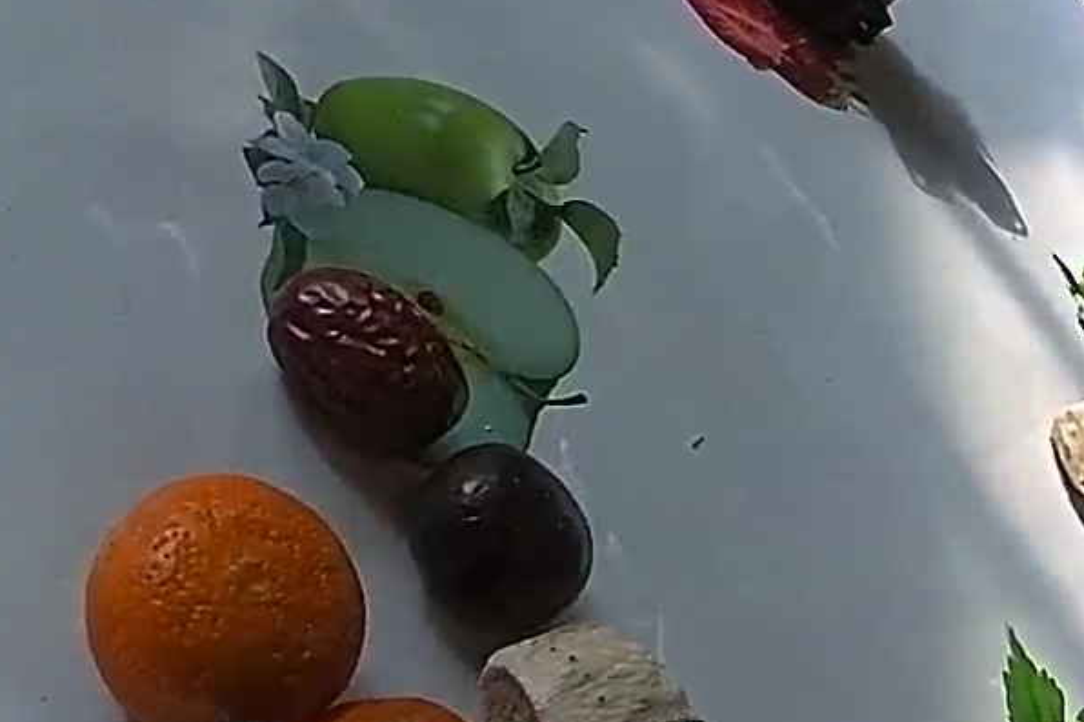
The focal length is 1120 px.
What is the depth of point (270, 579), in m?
0.125
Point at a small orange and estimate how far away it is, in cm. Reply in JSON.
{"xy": [219, 602], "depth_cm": 12.2}
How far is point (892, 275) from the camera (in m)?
0.268
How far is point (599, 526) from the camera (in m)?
0.184
